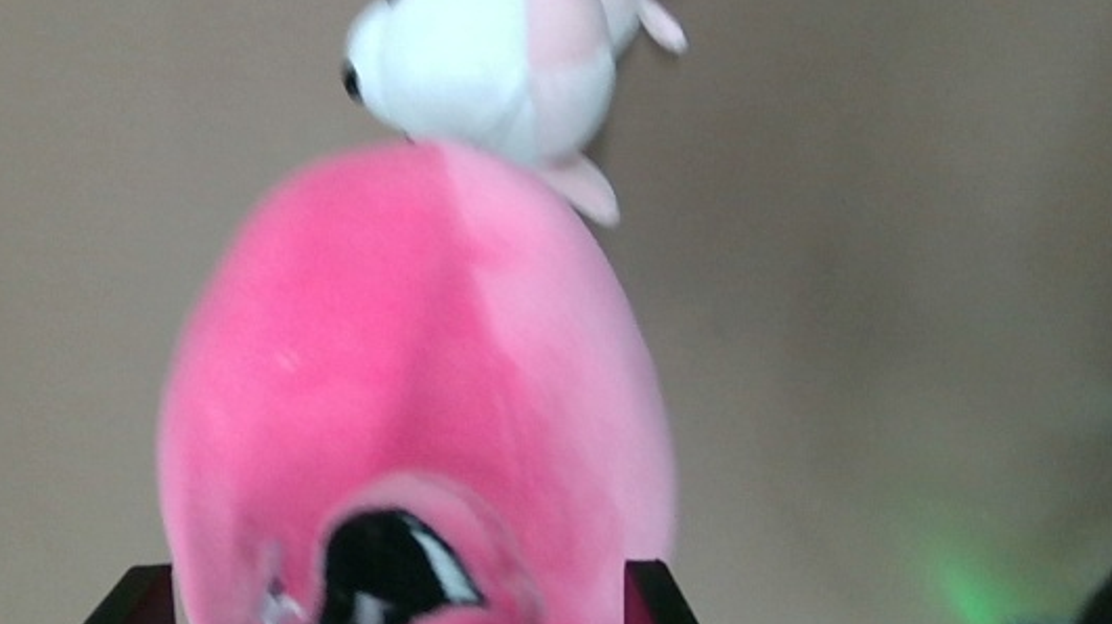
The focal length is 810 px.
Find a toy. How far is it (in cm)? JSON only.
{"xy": [409, 386], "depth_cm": 16.5}
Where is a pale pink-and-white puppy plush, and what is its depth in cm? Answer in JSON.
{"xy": [501, 42], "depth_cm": 31.1}
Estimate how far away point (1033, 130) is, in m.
0.48
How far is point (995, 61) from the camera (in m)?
0.47
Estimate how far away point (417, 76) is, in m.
0.32
